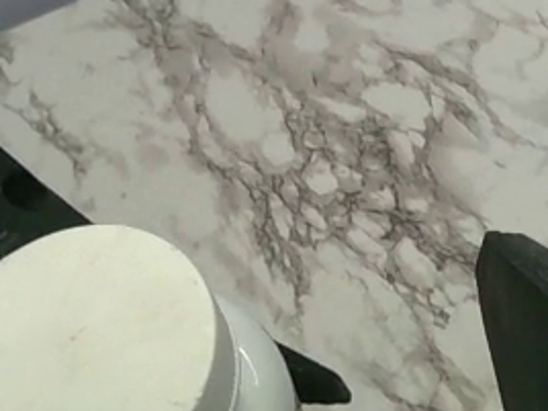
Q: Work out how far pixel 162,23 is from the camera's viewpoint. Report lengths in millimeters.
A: 680 mm
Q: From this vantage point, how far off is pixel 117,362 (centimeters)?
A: 10.3 cm
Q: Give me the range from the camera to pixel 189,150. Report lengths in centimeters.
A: 59.3 cm
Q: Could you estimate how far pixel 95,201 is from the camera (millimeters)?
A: 567 mm
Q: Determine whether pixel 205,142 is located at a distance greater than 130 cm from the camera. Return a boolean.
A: false
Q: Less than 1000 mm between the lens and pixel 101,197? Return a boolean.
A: true
